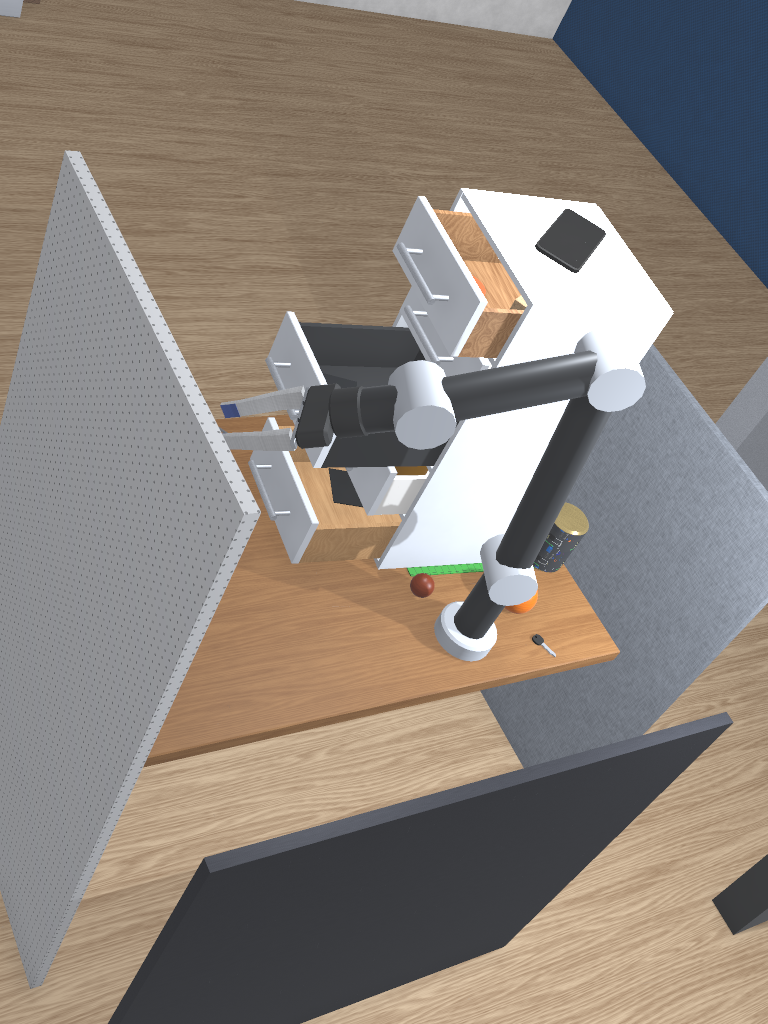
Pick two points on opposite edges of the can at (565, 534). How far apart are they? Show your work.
True span ≈ 12.2 cm
Edges: (547, 571), (579, 509)
Span in the image = √((579 − 547)² + (571 − 509)²) = 70 px
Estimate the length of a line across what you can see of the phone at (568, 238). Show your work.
True span ≈ 7.2 cm
Edges: (551, 226), (590, 255)
Span in the image = √((590 − 551)² + (255 − 226)²) = 49 px
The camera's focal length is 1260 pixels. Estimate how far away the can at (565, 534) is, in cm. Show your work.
Distance from the camera = focal length × true span ÷ span in the image = 1260 × 12.2 ÷ 70 = 219.6 cm
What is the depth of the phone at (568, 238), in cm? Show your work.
Distance from the camera = focal length × true span ÷ span in the image = 1260 × 7.2 ÷ 49 = 185.1 cm
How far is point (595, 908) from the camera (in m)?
2.651
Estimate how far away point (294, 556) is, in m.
1.954
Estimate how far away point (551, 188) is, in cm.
476.6
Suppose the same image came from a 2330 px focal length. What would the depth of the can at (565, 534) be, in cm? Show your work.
Distance from the camera = focal length × true span ÷ span in the image = 2330 × 12.2 ÷ 70 = 406.1 cm
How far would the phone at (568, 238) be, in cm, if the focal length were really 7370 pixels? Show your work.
Distance from the camera = focal length × true span ÷ span in the image = 7370 × 7.2 ÷ 49 = 1082.9 cm
